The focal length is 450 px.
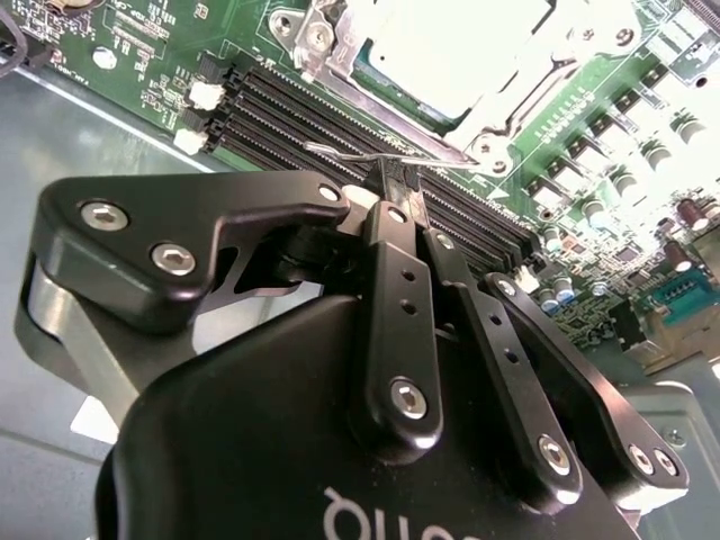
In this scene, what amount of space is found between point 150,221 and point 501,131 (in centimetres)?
13.1

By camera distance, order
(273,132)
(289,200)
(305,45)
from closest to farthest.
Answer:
(289,200)
(305,45)
(273,132)

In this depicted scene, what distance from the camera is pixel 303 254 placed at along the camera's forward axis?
0.383ft

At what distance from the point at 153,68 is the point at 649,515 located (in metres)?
0.244

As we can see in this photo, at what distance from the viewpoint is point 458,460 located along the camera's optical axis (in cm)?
7.3

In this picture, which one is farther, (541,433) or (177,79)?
(177,79)

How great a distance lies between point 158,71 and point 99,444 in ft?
0.433

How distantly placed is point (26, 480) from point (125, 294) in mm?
64

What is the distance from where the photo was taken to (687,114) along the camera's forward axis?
15.5 cm

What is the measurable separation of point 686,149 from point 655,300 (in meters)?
0.082

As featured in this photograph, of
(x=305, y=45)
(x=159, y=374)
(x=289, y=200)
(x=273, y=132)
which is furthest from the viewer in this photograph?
(x=273, y=132)

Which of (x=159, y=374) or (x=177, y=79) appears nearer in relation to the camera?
(x=159, y=374)

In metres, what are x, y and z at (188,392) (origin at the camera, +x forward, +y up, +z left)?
(0.061, -0.017, 0.023)

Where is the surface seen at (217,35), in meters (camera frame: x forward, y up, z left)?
(0.156, 0.082, 0.049)

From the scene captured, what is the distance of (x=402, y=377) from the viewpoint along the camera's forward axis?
0.073 metres

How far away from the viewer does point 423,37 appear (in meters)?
0.141

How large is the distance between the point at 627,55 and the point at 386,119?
82mm

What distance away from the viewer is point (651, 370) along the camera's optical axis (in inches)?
8.15

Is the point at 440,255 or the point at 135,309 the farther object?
the point at 440,255

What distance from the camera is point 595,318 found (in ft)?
0.752

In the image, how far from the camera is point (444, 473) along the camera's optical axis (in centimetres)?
7.0

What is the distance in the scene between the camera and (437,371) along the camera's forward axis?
0.078 meters

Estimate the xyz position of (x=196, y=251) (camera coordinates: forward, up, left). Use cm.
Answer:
(7.8, 0.3, 2.8)
